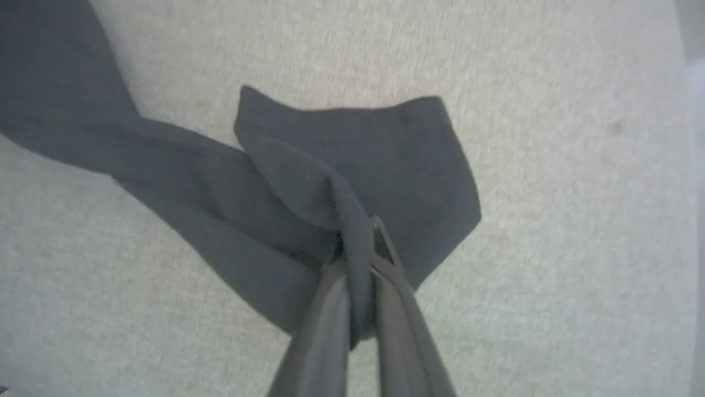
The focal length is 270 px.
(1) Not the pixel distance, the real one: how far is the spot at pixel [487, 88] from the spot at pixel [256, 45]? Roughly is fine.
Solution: Roughly 14cm
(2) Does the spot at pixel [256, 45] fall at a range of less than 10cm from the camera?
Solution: No
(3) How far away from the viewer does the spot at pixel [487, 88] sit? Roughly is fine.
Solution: Roughly 16cm
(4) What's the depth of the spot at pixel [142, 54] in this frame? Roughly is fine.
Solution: Roughly 14cm
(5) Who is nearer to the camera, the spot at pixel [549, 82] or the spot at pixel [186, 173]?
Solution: The spot at pixel [186, 173]
